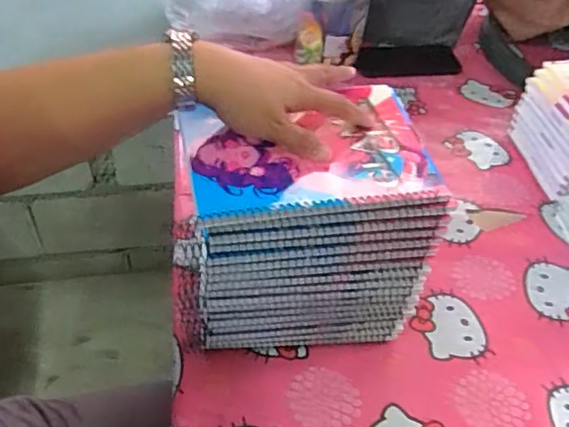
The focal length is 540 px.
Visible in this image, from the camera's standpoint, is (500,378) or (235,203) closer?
(235,203)

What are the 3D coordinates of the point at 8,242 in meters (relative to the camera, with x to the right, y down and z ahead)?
(-0.686, 0.072, 1.267)

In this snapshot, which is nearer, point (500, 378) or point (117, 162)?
point (500, 378)

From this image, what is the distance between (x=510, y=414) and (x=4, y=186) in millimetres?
497

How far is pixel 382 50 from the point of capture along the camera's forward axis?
0.966 metres

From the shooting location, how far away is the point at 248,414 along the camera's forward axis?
0.497m

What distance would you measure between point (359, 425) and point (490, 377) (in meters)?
0.145

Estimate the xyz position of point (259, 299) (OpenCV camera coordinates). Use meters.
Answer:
(-0.024, 0.078, 0.484)

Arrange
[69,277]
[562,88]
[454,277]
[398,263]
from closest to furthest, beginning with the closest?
[398,263] < [454,277] < [562,88] < [69,277]

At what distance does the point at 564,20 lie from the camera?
0.944 metres

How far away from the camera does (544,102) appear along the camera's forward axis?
736 millimetres

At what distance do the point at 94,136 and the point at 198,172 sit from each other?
8.6cm

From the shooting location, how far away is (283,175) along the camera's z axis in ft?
1.446

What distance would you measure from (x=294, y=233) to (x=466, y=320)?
0.265 m

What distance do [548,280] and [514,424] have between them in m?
0.190

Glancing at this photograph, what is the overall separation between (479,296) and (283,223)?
0.304 m

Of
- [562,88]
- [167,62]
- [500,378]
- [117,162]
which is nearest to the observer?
[167,62]

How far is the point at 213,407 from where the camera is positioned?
499 millimetres

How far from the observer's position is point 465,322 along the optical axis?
0.594 m

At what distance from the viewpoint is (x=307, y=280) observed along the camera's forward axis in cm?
47.6

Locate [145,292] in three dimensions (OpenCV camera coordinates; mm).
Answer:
(-366, 208, 1372)

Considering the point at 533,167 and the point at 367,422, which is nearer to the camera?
the point at 367,422

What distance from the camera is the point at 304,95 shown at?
44.8 centimetres
